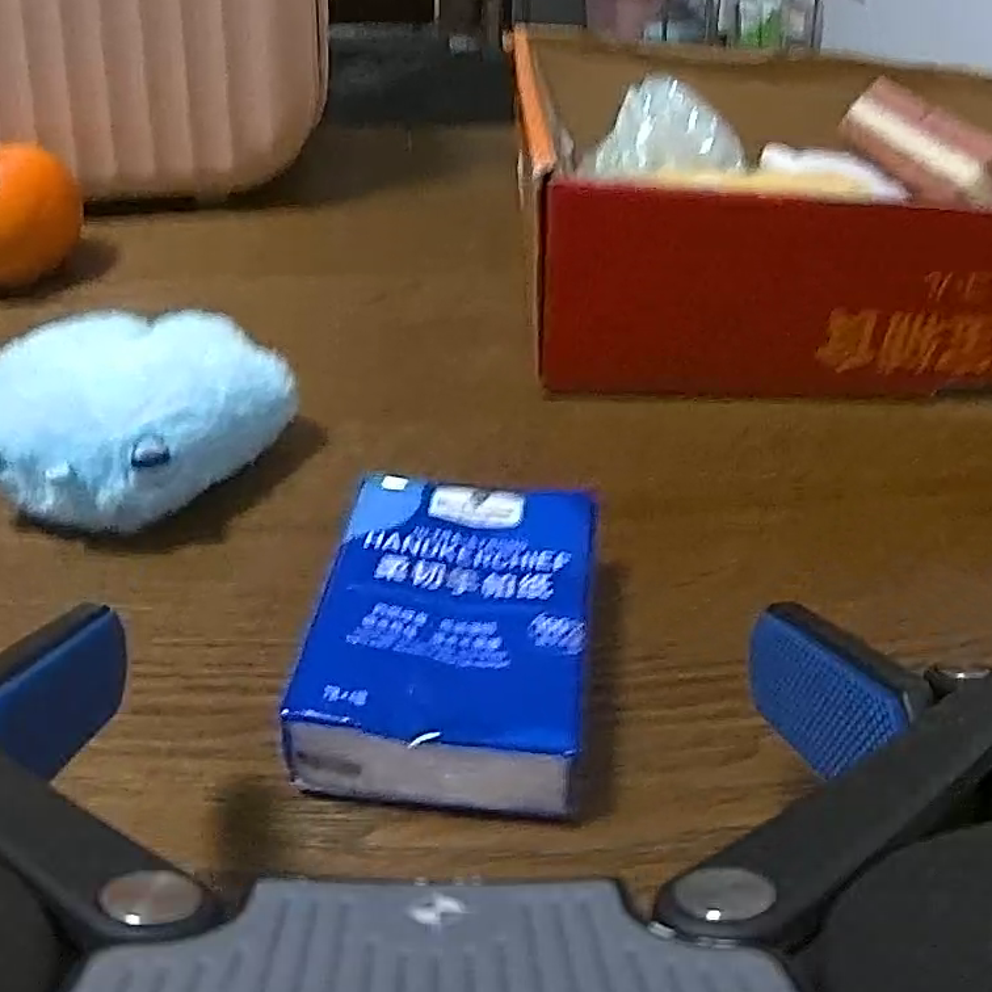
Sorting detections by x ascending, would the red cardboard box located at (920, 297) come after or before an object sitting exactly at the image centre?
Answer: after
If this photo were printed mirror-reversed across a two-page spread, which page would the blue plush toy be on, right or left?
Answer: right
